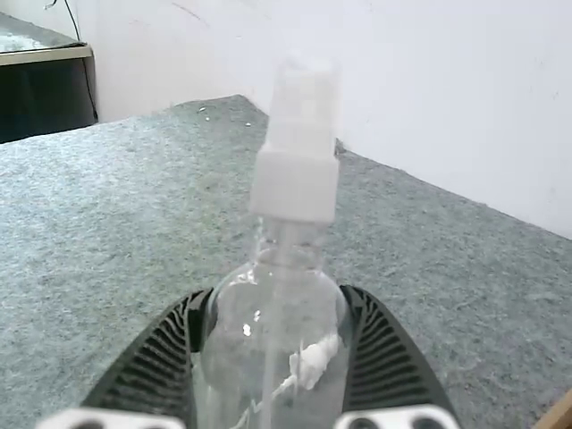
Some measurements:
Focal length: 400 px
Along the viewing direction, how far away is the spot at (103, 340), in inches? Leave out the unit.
9.9
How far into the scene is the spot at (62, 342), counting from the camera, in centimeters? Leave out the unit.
24.9
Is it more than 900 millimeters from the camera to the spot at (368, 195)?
No
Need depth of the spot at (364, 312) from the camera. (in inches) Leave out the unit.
4.3
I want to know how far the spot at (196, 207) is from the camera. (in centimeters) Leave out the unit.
36.7
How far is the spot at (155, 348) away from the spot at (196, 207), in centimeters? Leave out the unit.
28.0
